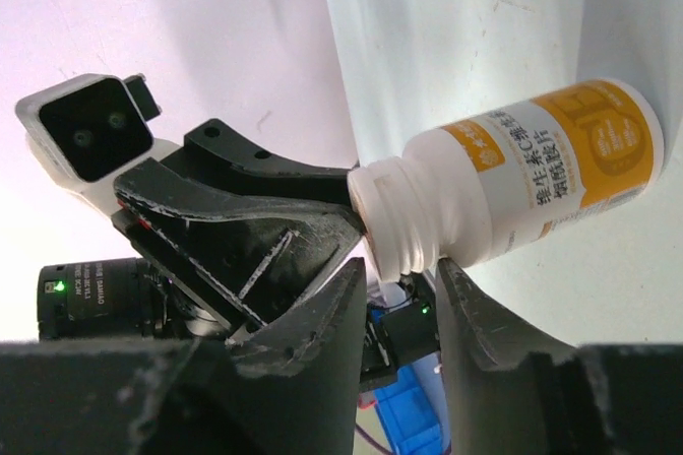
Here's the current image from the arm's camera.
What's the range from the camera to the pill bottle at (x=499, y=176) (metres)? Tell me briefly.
The pill bottle at (x=499, y=176) is at a depth of 0.137 metres.
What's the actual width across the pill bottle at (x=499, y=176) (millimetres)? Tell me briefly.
Edge to edge, the pill bottle at (x=499, y=176) spans 46 millimetres.
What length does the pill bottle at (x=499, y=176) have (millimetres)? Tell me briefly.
A ruler laid along the pill bottle at (x=499, y=176) would read about 106 millimetres.
